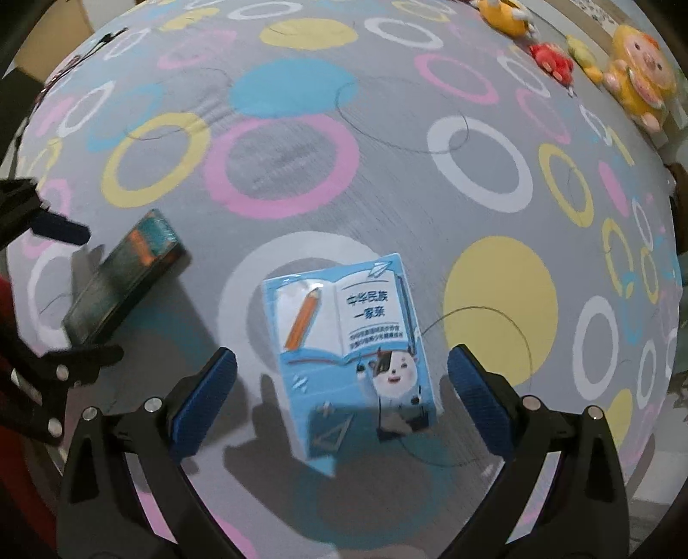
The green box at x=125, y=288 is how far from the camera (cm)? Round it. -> Estimated at 12 centimeters.
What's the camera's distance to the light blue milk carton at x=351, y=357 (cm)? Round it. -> Roughly 10 centimeters.
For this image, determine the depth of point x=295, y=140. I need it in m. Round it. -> Roughly 0.17 meters.
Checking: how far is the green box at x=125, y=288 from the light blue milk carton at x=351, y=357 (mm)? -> Approximately 138 millimeters.
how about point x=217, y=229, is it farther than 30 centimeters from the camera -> No
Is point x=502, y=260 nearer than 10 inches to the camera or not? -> Yes
